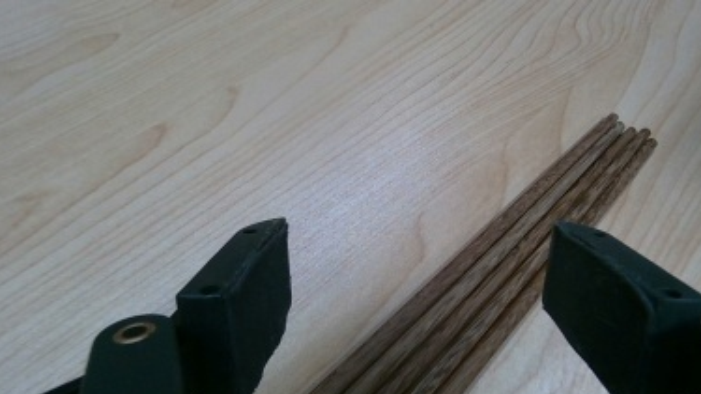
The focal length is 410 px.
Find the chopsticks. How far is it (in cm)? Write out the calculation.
Location: (505, 253)
Endpoints: (438, 275), (502, 343)
Size in the image = √((502 - 438)² + (343 - 275)²) = 93 px
True size ≈ 3.0 cm
Distance from the camera = focal length · true size / size in the image = 410 · 3.0 / 93 = 13.2 cm
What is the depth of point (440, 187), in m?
0.162
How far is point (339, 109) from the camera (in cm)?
17.4
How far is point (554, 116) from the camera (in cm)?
18.6
